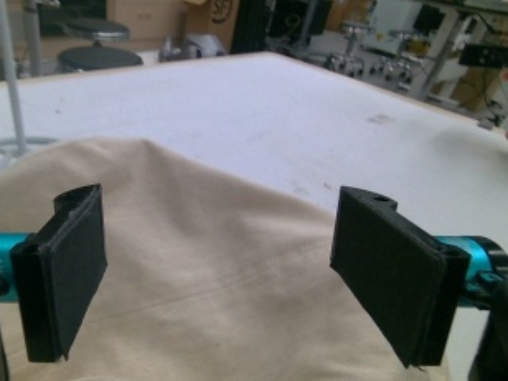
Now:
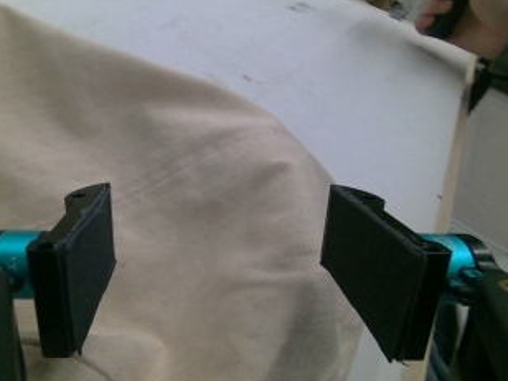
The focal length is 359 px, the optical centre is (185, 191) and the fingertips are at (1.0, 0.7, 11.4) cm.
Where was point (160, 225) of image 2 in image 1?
[249, 314]
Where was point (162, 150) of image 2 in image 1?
[253, 251]
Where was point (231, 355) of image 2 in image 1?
out of view
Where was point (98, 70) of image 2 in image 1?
[207, 185]
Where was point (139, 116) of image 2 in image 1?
[235, 222]
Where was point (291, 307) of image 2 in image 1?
out of view
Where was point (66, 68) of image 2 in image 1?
[184, 183]
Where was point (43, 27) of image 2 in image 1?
[171, 154]
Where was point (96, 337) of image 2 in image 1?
out of view
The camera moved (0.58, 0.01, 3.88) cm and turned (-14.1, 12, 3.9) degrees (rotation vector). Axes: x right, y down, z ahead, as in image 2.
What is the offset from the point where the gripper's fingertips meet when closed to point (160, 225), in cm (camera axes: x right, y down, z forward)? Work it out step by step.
In image 1: (249, 314)
Lens distortion: small
Without the rotation = (249, 314) rotated by (14.1, -12, -3.9) degrees = (176, 218)
Shift in x = 176 - 160 = 16 px
Pixels from centre = 176 - 185 = -9 px
Depth = (focal length × move right - pixels from centre × move ahead) / shift = (359 × 0.58 - (-9) × 3.88) / 16 = (208.22 - (-34.92)) / 16 = 243.14 / 16 = 15.2 cm
Right of the camera = (x - centre x) × depth / focal length = (160 - 185) × 15.2 / 359 = -1.1 cm
Down from the camera = (y - centre y) × depth / focal length = (225 - 191) × 15.2 / 359 = 1.4 cm
From the fingertips = (right, down, depth) - fingertips = (-1.1, 1.4, 15.2) - (1.0, 0.7, 11.4) = (-2.1, 0.7, 3.8) cm
Between the fingers? no
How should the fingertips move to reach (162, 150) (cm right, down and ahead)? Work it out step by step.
In image 1: (253, 251)
Lens distortion: small
Without the rotation = (253, 251) rotated by (14.1, -12, -3.9) degrees = (177, 159)
Shift in x = 177 - 162 = 15 px
Pixels from centre = 177 - 185 = -8 px
Depth = (focal length × move right - pixels from centre × move ahead) / shift = (359 × 0.58 - (-8) × 3.88) / 15 = (208.22 - (-31.04)) / 15 = 239.26 / 15 = 16.0 cm
Right of the camera = (x - centre x) × depth / focal length = (162 - 185) × 16.0 / 359 = -1.0 cm
Down from the camera = (y - centre y) × depth / focal length = (150 - 191) × 16.0 / 359 = -1.8 cm
From the fingertips = (right, down, depth) - fingertips = (-1.0, -1.8, 16.0) - (1.0, 0.7, 11.4) = (-2.0, -2.5, 4.6) cm
Between the fingers? no
